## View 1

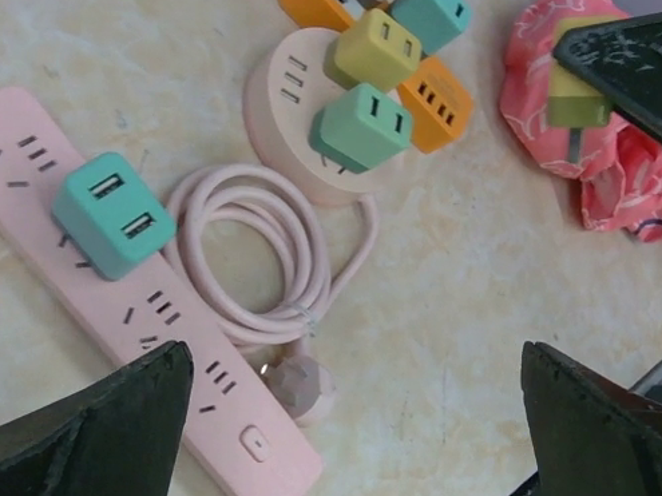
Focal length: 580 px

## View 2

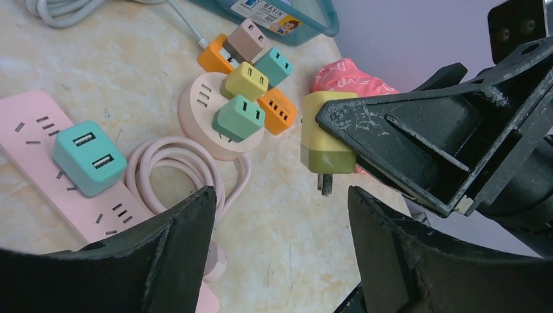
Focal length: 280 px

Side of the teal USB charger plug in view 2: left.
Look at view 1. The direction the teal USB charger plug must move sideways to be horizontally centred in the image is right.
